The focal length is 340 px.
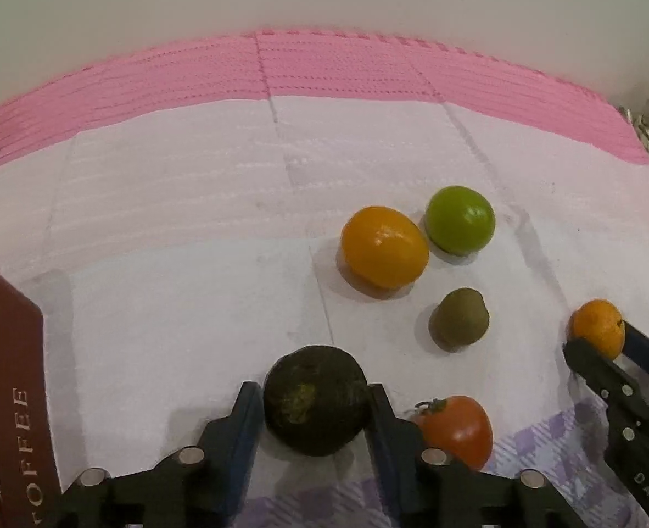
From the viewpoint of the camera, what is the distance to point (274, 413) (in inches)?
4.21

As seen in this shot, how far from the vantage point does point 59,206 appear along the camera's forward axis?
0.530 ft

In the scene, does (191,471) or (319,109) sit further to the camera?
(319,109)

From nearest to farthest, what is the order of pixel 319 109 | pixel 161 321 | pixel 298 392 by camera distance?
1. pixel 298 392
2. pixel 161 321
3. pixel 319 109

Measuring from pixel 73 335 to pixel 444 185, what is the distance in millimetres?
222

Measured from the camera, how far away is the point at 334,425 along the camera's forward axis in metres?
0.102

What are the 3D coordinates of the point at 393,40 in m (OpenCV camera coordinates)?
(0.079, -0.253, 0.315)

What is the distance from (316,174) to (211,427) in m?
0.145

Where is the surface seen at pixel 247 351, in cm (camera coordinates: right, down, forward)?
(-3.2, 3.6, 13.3)

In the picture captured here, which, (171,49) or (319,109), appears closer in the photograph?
(319,109)

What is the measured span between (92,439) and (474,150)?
0.943 feet

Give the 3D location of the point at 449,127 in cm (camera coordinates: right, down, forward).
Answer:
(9.6, -10.7, 23.4)

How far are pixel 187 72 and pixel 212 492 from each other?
0.299 meters

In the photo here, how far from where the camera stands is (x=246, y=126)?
20.6cm

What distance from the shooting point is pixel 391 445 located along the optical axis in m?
0.082

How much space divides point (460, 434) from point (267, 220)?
131mm

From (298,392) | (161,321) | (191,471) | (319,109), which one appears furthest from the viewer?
(319,109)

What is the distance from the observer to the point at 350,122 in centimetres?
21.9

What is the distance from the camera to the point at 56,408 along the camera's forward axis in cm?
10.6

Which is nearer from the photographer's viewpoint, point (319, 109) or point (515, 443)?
point (515, 443)

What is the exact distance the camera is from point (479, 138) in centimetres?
23.4

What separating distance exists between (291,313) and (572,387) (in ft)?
0.522

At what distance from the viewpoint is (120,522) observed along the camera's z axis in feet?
0.173
